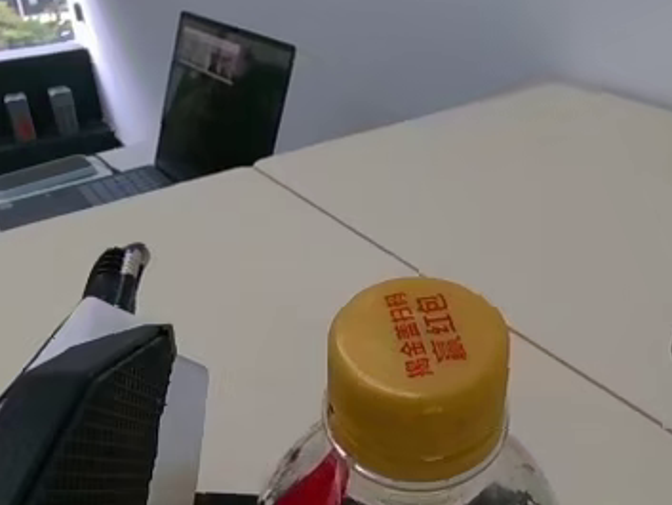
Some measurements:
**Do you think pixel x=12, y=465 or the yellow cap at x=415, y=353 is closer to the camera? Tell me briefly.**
Pixel x=12, y=465 is nearer.

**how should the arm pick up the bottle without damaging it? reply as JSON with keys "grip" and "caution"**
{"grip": "close gently around the sides of the cap or neck", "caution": "limit the force, since the thin body can crush, and keep it upright"}

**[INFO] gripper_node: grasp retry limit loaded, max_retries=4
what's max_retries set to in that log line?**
4 retries

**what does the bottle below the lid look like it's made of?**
Clear plastic

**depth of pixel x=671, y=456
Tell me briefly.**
Its depth is about 31.3 cm.

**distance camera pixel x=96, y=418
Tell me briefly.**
The camera is 7.6 cm from pixel x=96, y=418.

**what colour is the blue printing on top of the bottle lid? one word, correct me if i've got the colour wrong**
Red

